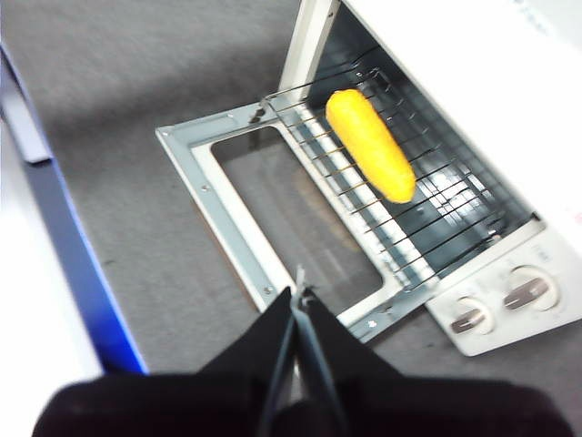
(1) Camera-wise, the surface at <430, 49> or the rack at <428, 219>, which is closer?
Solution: The surface at <430, 49>.
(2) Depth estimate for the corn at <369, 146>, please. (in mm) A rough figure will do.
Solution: 407 mm.
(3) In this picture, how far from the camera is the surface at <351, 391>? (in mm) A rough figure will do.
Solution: 63 mm.
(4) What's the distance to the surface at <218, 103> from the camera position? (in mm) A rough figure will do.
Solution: 523 mm.
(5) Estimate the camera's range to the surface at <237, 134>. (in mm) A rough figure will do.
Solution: 457 mm.
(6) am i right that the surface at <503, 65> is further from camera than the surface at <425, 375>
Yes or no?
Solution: No.
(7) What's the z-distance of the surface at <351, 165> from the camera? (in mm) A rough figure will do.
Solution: 458 mm.
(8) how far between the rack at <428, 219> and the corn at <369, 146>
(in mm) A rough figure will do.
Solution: 123 mm.
